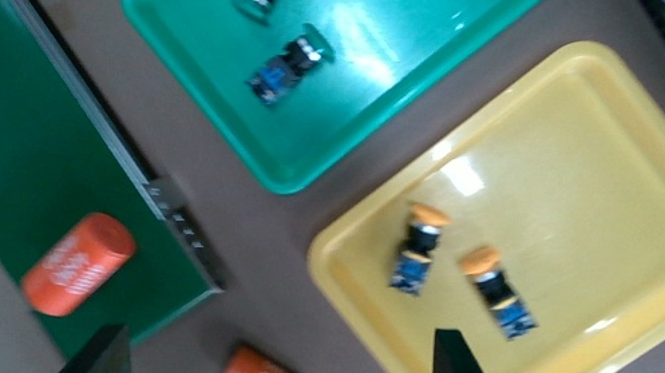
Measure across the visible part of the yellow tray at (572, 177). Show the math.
Real size: about 26.5 cm
Edge pixels: (444, 139), (619, 367)
Size in pixels = sqrt((619 - 444)^2 + (367 - 139)^2) = 287 px
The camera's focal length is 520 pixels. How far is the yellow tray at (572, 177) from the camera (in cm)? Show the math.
Depth = focal length * real size / size in pixels = 520 * 26.5 / 287 = 48.0 cm
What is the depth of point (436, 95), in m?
0.482
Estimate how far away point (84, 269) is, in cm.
42.7
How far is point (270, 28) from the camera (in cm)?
49.0
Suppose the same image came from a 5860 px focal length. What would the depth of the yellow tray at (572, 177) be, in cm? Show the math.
Depth = focal length * real size / size in pixels = 5860 * 26.5 / 287 = 541.1 cm
